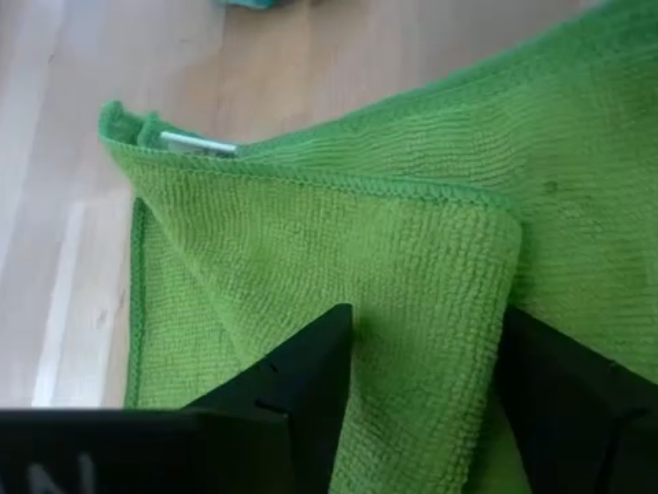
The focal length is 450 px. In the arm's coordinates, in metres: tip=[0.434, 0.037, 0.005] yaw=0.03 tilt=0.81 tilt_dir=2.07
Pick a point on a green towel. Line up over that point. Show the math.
Green towel: at (422, 342)
Where the gripper would land: (427, 329)
Gap right in the image: about 0.002 m
Gap up in the image: about -0.004 m
Image right, in the arm's axes = (cos(yaw), sin(yaw)) = (cos(0.03), sin(0.03)) = (1.000, 0.030)
Image up, in the arm's axes = (-sin(yaw), cos(yaw)) = (-0.030, 1.000)
Move = gap right * image right + gap up * image up = 0.002 * (1.000, 0.030) + (-0.004) * (-0.030, 1.000) = (0.002, -0.004) m
Goal = tip + move = (0.434, 0.037) + (0.002, -0.004) = (0.436, 0.033) m
Distance to move = sqrt(0.002^2 + (-0.004)^2) = 0.004 m
Lined up already (within 0.02 m)? 0.004 < 0.02, so yes
